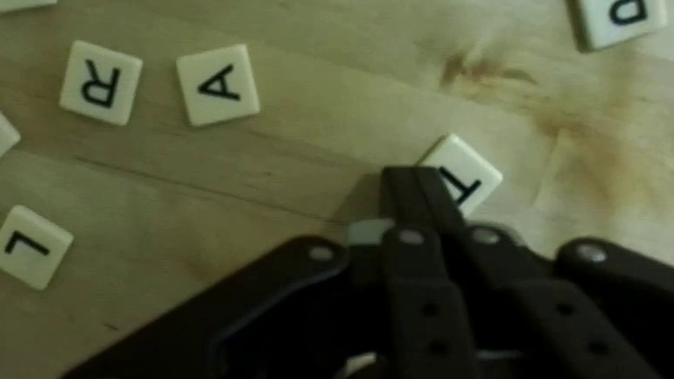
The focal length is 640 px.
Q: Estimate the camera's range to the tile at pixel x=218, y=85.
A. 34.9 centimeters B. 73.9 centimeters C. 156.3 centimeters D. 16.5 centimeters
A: D
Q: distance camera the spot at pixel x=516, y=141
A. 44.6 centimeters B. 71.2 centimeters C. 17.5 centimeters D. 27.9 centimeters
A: C
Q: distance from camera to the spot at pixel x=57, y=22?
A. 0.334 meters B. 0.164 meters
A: B
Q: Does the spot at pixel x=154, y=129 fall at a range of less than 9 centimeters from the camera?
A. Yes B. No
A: B
